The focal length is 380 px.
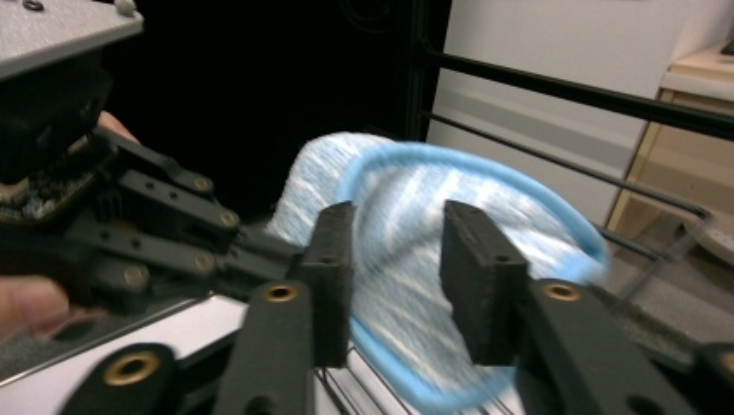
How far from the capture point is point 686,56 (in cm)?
104.1

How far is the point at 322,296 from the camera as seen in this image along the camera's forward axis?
0.074 m

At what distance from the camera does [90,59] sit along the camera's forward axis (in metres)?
0.123

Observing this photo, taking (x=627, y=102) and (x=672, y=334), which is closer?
(x=627, y=102)

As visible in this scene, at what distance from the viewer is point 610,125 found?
116.6 centimetres

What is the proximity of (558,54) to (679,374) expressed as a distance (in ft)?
4.513

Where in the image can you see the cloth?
(407, 260)

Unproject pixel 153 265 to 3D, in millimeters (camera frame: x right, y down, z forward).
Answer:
(-73, 20, 129)

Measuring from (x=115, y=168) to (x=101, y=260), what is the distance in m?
0.041

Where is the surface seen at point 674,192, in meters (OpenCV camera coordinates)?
(0.925, -0.043, 1.121)

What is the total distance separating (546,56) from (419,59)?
41.7cm

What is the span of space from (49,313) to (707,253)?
76.98 inches

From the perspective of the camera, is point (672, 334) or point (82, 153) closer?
point (82, 153)

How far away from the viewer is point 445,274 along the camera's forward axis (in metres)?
0.099

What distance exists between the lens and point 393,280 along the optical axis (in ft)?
0.553

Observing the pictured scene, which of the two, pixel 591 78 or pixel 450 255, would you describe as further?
pixel 591 78

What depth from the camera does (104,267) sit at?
0.123m

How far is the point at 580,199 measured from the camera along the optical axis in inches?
52.12
